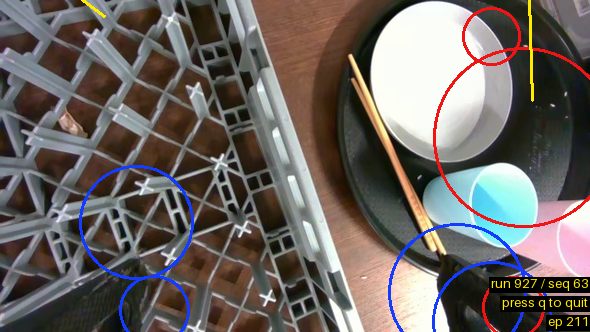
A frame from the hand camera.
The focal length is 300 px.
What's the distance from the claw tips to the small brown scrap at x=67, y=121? approximately 28.2 cm
